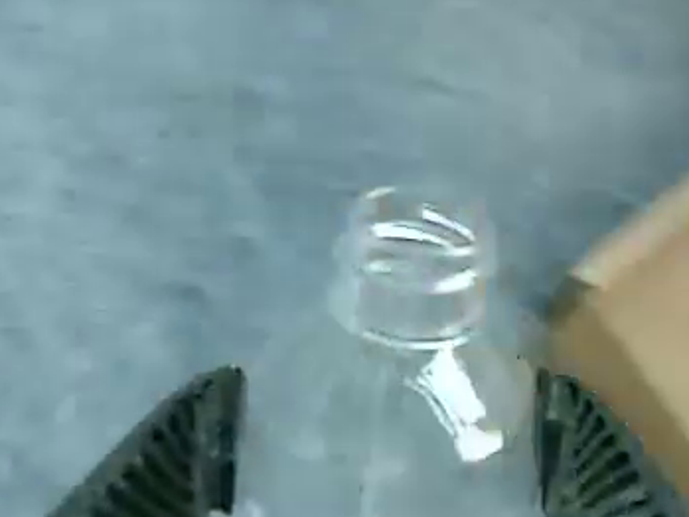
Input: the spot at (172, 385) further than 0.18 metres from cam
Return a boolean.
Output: true
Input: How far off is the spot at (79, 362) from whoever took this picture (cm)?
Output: 24.7 centimetres
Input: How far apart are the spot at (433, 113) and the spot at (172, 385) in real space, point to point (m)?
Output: 0.114 metres
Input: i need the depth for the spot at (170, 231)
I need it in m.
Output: 0.262 metres
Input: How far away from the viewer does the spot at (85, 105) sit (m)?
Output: 0.276 metres
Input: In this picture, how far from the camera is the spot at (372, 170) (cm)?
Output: 27.1 centimetres
